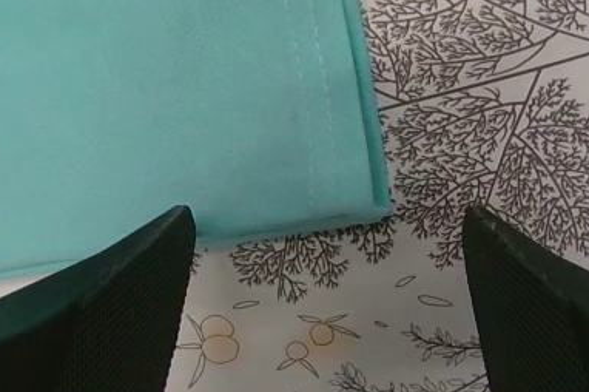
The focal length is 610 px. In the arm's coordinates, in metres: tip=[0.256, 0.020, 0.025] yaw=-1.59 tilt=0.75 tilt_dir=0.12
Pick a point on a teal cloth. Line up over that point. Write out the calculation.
Teal cloth: pixel (100, 31)
Going straight down, the gripper lands at: (333, 207)
Error right in the picture ≈ -0.063 m
Error up in the picture ≈ 0.046 m
Picture right, in the arm's axes = (cos(yaw), sin(yaw)) = (cos(-1.59), sin(-1.59)) = (-0.019, -1.000)
Picture up, in the arm's axes = (-sin(yaw), cos(yaw)) = (1.000, -0.019)
Move = error right × picture right + error up × picture up = -0.063 × (-0.019, -1.000) + 0.046 × (1.000, -0.019) = (0.047, 0.062) m
Goal = tip + move = (0.256, 0.020) + (0.047, 0.062) = (0.303, 0.082) m
Distance to move = √(0.047² + 0.062²) = 0.078 m
Already lined up (within 0.02 m)? 0.078 ≥ 0.02, so no
